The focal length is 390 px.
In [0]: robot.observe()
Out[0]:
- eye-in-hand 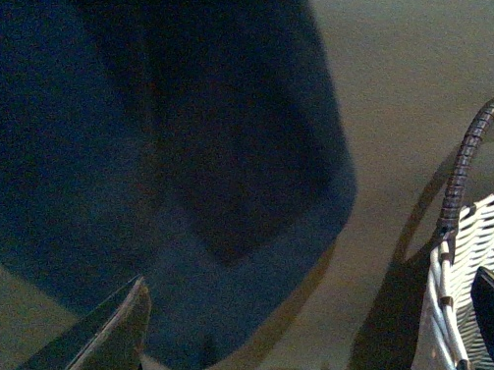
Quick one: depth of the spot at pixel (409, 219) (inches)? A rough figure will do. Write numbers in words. fourteen inches
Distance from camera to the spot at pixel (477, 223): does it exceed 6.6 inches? yes
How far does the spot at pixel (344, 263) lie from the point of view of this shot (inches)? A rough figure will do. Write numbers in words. fifteen inches
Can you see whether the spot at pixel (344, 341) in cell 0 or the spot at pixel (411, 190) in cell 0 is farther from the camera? the spot at pixel (344, 341) in cell 0
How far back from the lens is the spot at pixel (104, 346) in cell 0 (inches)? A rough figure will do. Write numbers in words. three inches
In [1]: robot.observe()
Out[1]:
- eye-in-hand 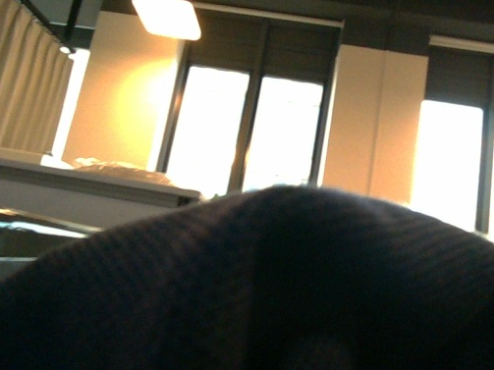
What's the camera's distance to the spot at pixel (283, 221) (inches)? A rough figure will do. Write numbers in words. three inches
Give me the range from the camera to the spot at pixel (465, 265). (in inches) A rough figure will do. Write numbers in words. three inches
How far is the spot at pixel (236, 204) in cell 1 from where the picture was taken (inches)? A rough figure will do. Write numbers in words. three inches
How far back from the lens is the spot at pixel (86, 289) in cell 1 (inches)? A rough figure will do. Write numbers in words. three inches
